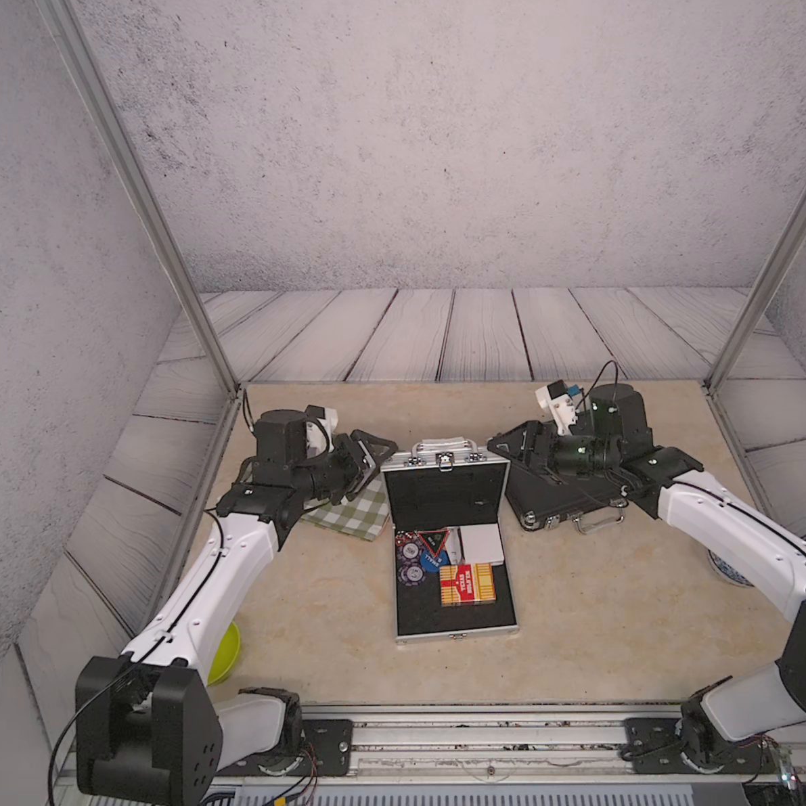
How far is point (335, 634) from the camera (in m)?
0.862
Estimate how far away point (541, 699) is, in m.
0.796
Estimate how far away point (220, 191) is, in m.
0.921
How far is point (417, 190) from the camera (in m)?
0.923
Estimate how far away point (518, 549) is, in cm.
95.6
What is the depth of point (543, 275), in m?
1.053
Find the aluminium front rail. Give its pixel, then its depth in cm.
(473, 750), 75.7 cm
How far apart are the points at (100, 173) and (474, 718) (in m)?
1.041
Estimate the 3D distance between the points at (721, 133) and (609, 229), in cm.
22.4
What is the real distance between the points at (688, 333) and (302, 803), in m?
1.149
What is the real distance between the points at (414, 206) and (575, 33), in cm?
35.9
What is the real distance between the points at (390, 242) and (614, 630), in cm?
81.6
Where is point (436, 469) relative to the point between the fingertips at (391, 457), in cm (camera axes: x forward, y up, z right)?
-1.1, -1.8, 7.0
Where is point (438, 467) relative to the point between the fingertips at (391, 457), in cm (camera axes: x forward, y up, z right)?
-1.2, -1.5, 7.4
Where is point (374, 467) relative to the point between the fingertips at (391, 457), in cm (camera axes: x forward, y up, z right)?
-9.2, -0.7, -1.4
